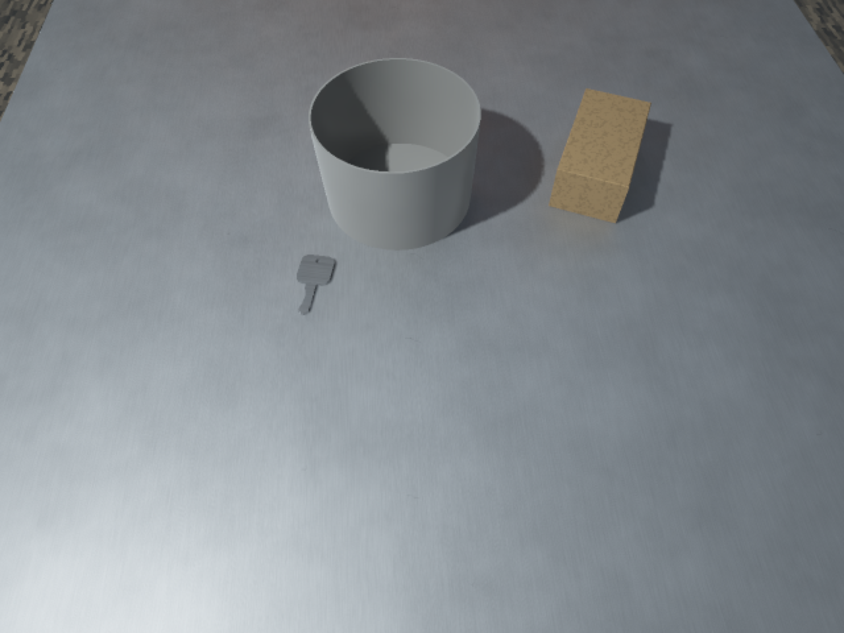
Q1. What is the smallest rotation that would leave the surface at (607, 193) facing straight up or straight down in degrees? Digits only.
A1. 90

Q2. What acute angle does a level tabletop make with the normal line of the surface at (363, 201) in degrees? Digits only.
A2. 2

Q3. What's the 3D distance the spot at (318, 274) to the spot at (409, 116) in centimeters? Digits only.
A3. 17.0

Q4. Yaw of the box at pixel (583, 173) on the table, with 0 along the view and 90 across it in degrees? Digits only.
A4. 21

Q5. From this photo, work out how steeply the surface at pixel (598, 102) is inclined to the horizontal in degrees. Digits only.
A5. 0

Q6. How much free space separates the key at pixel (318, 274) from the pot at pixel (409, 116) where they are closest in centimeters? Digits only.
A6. 2.7

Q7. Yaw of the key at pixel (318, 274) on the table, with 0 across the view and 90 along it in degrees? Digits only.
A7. 81

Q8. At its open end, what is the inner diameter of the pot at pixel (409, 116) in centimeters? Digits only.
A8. 12.7

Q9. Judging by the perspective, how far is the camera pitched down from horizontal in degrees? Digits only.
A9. 58

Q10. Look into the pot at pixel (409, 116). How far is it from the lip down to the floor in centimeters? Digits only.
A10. 8.6

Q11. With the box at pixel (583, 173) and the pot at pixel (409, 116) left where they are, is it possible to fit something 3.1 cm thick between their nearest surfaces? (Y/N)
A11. Y

